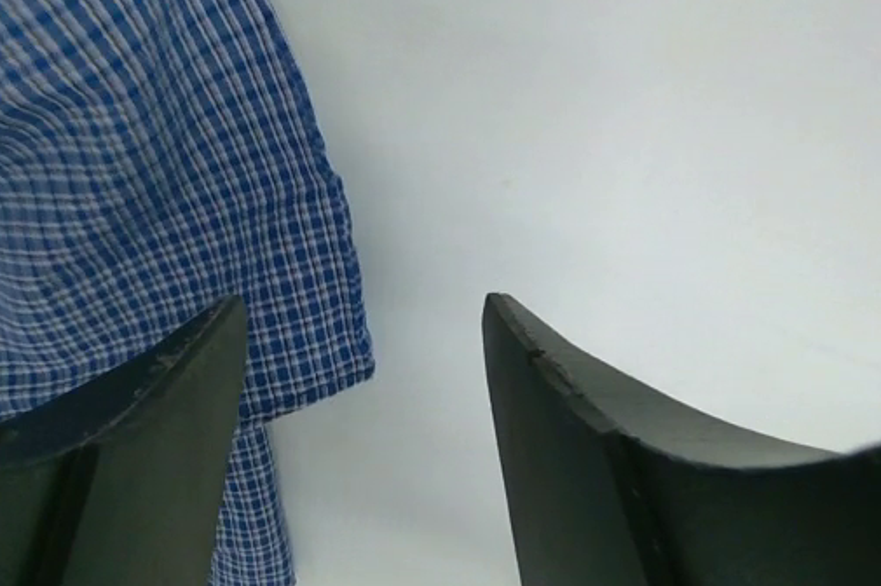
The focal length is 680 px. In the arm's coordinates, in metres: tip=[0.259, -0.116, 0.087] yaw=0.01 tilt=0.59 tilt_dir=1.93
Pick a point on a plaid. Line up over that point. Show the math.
Plaid: at (63, 140)
Where the gripper would land: (419, 206)
Error right in the image ≈ -0.097 m
Error up in the image ≈ 0.027 m
Image right, in the arm's axes = (cos(yaw), sin(yaw)) = (cos(0.01), sin(0.01)) = (1.000, 0.010)
Image up, in the arm's axes = (-sin(yaw), cos(yaw)) = (-0.010, 1.000)
Move = error right · image right + error up · image up = -0.097 · (1.000, 0.010) + 0.027 · (-0.010, 1.000) = (-0.097, 0.026) m
Target = tip + move = (0.259, -0.116) + (-0.097, 0.026) = (0.162, -0.090) m
Distance to move = √((-0.097)² + 0.026²) = 0.100 m
Lined up to begin with (within 0.02 m)? 0.100 ≥ 0.02, so no
